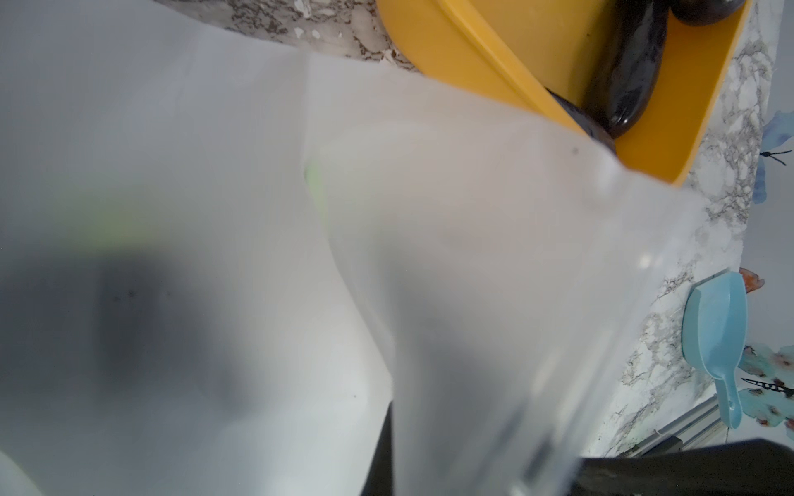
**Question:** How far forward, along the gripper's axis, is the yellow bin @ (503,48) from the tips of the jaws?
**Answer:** Still 9 centimetres.

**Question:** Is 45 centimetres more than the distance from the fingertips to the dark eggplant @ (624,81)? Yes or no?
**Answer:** Yes.

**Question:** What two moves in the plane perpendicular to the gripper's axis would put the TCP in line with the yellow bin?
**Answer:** Slide 5 centimetres to the right and 11 centimetres up.

